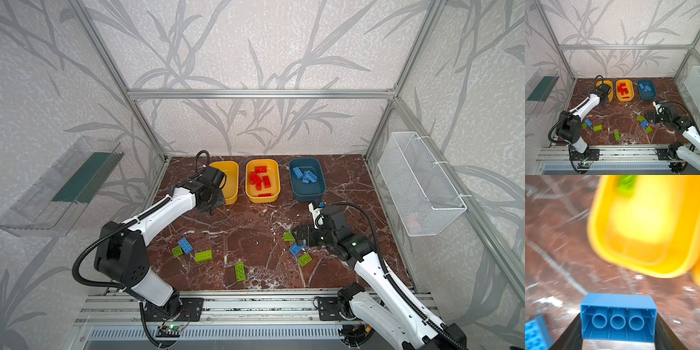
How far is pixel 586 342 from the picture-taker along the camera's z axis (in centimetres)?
21.3

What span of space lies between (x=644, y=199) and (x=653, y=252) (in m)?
0.104

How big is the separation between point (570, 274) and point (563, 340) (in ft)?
0.525

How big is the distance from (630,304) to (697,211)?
0.178m

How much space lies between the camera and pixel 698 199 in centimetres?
15.6

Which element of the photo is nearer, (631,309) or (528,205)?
(631,309)

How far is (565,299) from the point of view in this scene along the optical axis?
0.213 metres

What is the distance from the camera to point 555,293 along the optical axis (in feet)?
0.701

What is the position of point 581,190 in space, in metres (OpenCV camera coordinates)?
(-0.065, -0.141, 0.211)

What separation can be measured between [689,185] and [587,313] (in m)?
0.276

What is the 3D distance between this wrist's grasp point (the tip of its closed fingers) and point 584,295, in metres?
0.134

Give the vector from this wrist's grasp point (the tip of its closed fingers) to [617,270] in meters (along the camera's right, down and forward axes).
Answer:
(0.006, -0.034, 0.116)

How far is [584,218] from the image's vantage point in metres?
0.211

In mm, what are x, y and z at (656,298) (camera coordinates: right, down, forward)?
(97, 74, 209)

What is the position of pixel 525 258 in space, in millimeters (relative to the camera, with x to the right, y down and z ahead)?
(-178, -9, 215)

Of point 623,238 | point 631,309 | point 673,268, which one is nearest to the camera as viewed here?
point 631,309

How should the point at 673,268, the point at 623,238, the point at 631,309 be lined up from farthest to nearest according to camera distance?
the point at 623,238 > the point at 673,268 > the point at 631,309

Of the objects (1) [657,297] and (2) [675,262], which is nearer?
(2) [675,262]

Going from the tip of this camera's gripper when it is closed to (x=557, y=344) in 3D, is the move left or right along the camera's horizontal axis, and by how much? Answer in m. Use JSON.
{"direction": "left", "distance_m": 0.038}

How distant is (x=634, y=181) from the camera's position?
0.598 feet

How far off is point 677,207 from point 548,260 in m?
0.290

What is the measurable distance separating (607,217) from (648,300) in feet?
0.544

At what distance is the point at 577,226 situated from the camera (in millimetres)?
212

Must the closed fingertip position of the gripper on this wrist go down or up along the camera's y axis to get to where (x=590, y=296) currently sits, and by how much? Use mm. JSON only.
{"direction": "up", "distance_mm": 21}

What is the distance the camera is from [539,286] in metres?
0.214

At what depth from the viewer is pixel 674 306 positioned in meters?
0.208

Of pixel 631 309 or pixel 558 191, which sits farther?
pixel 558 191
